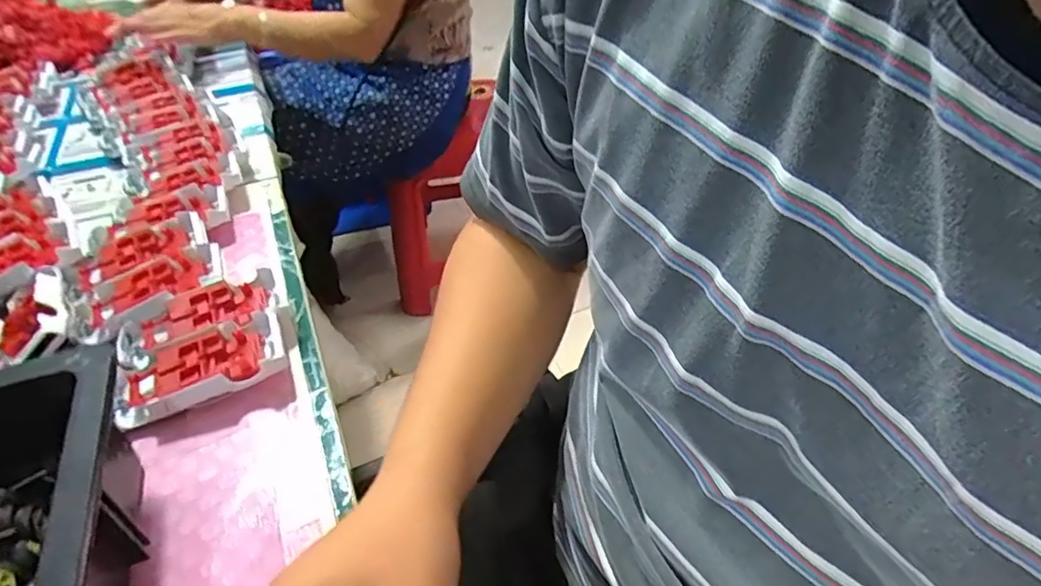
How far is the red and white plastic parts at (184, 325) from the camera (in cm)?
45.9
